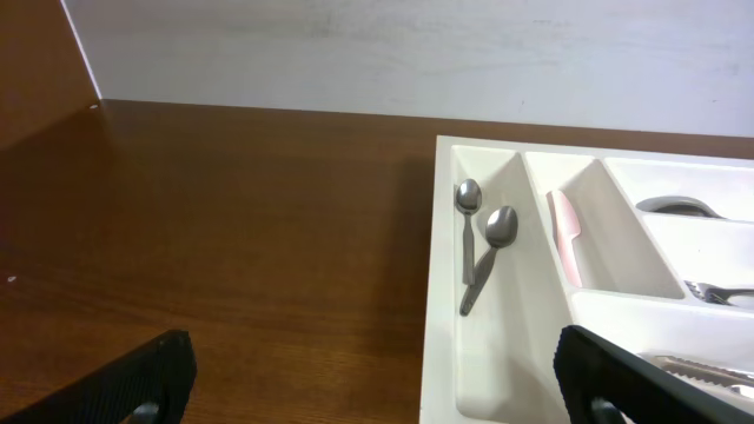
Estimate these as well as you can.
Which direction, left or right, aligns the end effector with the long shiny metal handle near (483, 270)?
right
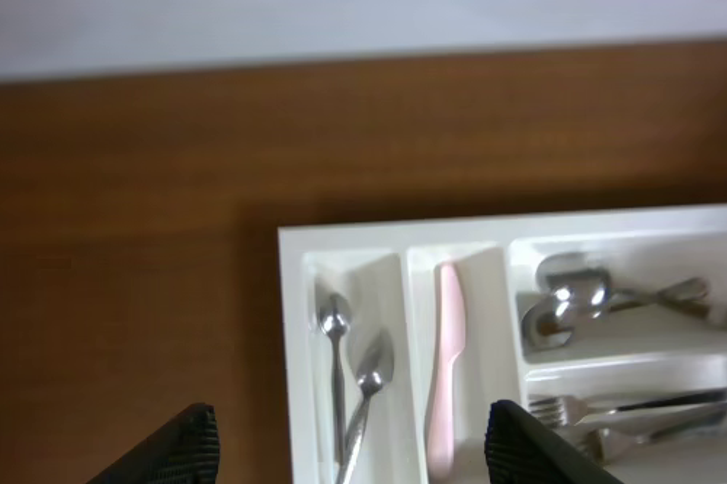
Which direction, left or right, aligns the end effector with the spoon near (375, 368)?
right
